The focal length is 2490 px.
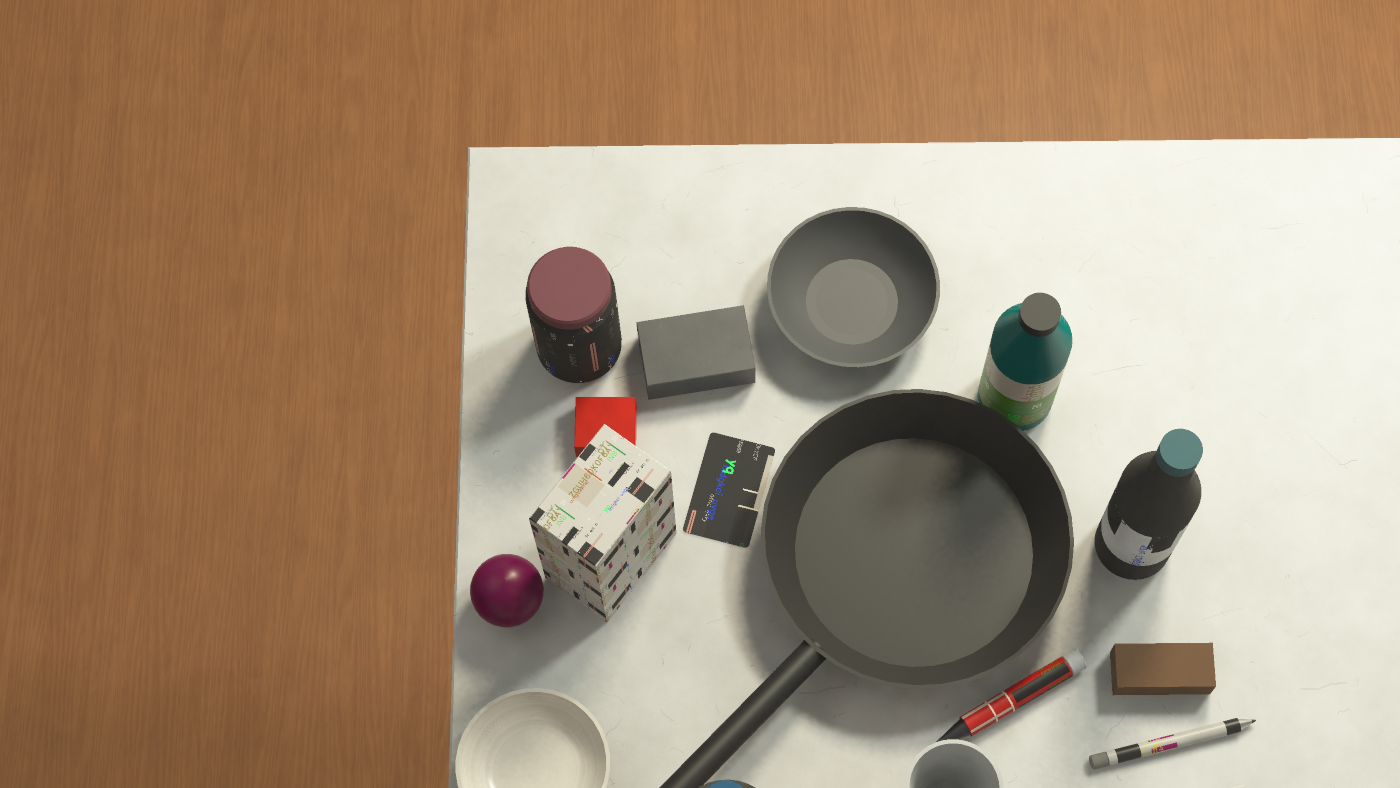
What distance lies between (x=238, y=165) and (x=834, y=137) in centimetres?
72.9

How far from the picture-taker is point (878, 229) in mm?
2022

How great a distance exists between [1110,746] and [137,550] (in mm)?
1378

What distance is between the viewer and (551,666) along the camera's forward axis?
1.93m

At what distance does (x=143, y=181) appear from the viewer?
119.70 inches

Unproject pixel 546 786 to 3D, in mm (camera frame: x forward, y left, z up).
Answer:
(1892, 117, -298)

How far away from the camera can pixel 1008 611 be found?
193.3cm

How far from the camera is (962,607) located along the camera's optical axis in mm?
1934

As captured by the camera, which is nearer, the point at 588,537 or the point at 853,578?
the point at 588,537

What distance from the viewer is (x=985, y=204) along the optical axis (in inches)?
80.88

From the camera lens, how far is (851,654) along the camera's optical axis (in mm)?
1911

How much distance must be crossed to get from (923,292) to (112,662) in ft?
4.10

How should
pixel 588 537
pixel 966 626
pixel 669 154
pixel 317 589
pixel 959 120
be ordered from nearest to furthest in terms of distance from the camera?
pixel 588 537
pixel 966 626
pixel 669 154
pixel 317 589
pixel 959 120

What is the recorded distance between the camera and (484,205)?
206.2 cm

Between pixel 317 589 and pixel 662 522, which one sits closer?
pixel 662 522

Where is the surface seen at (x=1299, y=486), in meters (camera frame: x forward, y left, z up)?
(1.967, -0.473, -0.073)

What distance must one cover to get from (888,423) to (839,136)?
1127mm
